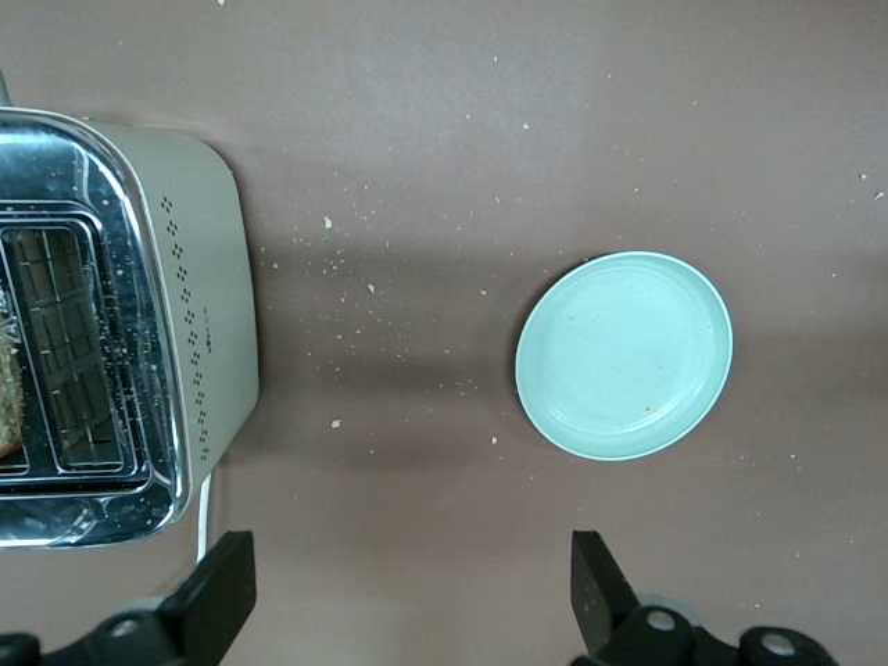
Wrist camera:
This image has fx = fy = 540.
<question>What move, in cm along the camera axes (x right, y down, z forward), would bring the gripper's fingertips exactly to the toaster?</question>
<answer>[-16.1, -4.6, 12.4]</answer>
